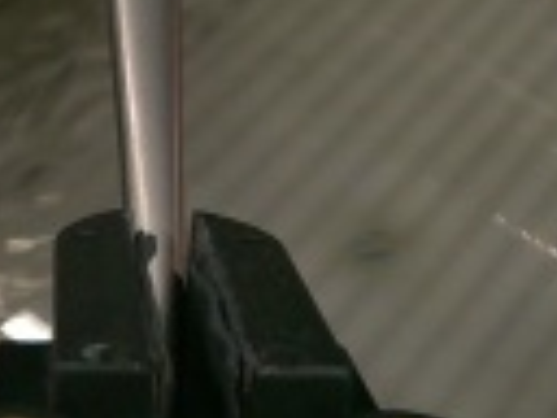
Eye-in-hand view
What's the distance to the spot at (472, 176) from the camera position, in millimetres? 268 millimetres.
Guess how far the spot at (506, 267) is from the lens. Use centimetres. 25.6 centimetres.
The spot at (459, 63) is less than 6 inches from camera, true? Nope.
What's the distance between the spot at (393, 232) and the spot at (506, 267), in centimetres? 2.9 centimetres.
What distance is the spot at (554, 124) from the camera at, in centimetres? 28.4 centimetres.
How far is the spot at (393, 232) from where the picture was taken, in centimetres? 25.4 centimetres.
